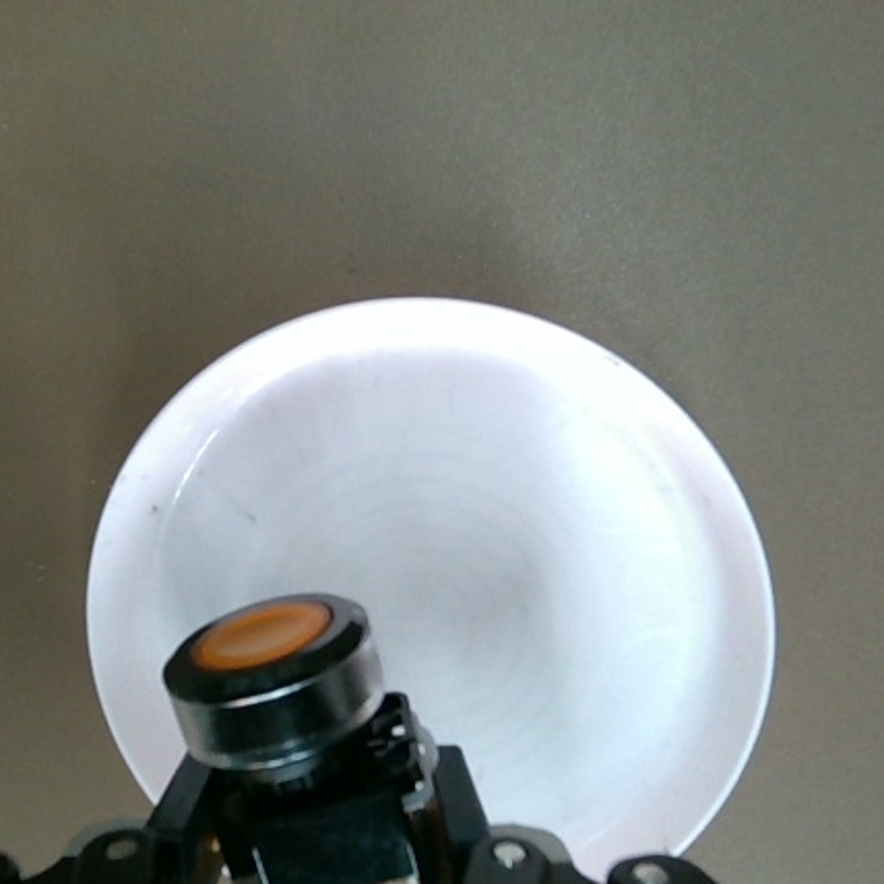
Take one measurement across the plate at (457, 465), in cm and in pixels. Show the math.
True size ≈ 18.0 cm
Opposite edges: (103, 513), (773, 632)
Size in pixels = √((773 - 103)² + (632 - 513)²) = 680 px
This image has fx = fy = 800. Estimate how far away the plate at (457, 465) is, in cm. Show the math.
Distance = focal length · true size / size in pixels = 800 · 18.0 / 680 = 21.2 cm
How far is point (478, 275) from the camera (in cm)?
21.1
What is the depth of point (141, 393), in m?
0.229
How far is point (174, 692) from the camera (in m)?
0.127
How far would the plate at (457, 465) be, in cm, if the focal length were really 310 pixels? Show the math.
Distance = focal length · true size / size in pixels = 310 · 18.0 / 680 = 8.2 cm
